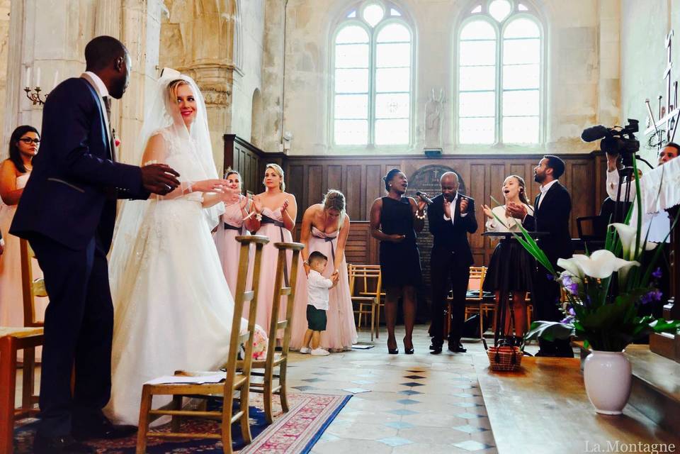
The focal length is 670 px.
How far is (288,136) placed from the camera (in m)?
12.8

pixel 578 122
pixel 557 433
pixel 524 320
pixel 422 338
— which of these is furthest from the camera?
pixel 578 122

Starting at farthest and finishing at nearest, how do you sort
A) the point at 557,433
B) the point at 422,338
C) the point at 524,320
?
the point at 422,338, the point at 524,320, the point at 557,433

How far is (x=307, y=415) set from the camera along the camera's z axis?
3.77 m

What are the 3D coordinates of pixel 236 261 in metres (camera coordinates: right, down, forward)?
(-1.06, 0.35, 6.87)

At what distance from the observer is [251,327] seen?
3.04 meters

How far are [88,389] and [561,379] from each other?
2845mm

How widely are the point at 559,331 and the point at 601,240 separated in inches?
147

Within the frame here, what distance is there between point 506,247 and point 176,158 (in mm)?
3149

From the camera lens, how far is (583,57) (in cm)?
1234

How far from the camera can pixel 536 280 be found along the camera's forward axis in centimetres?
583

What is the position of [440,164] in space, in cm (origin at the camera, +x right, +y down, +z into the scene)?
(188, -117, 1247)

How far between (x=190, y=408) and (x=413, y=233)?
11.5ft

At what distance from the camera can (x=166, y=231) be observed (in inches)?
142

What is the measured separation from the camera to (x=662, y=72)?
9.52m

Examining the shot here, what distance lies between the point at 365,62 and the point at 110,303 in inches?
431

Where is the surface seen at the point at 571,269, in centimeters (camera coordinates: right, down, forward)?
(105, 19, 303)

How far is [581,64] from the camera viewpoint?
40.4 ft

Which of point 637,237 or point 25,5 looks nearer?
point 637,237

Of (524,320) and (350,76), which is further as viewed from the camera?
(350,76)

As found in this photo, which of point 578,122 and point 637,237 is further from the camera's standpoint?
point 578,122

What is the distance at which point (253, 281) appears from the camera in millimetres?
3068

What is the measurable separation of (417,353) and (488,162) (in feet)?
21.0
